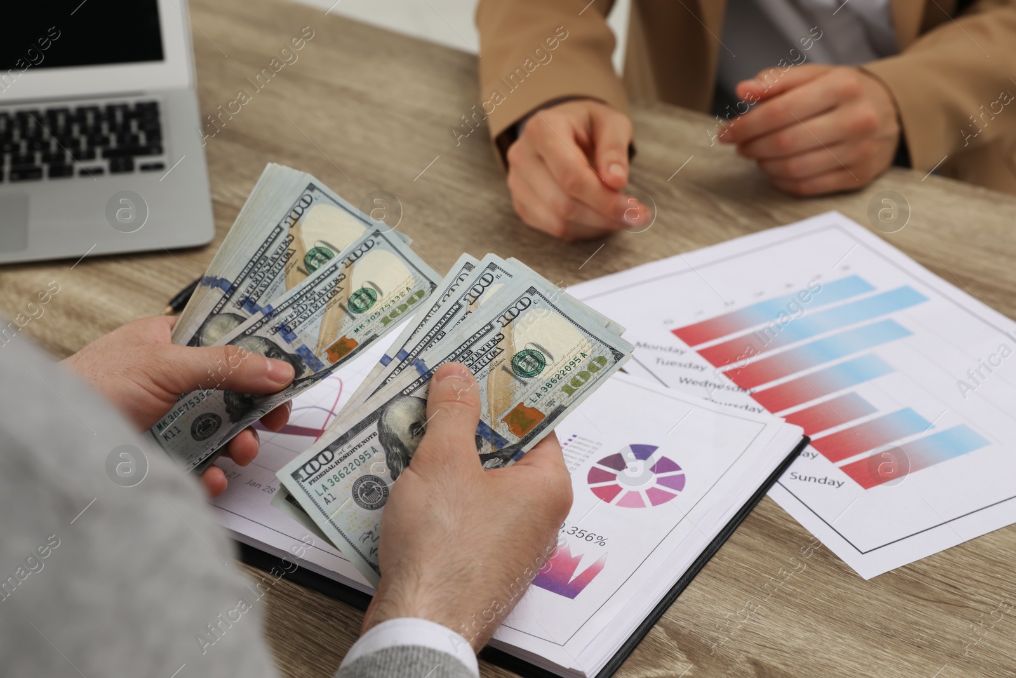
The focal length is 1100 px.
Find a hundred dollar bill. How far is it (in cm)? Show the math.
Position in the image: (511, 393)
Endpoints: (307, 509), (594, 317)
Apparent size = sqrt((594 - 307)^2 + (509 - 317)^2) = 345 px
Physical size: about 14.5 cm
Distance from the camera = focal length * physical size / apparent size = 1100 * 14.5 / 345 = 46.2 cm
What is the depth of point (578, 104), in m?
0.679
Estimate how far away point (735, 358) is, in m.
0.546
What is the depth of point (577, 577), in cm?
43.2
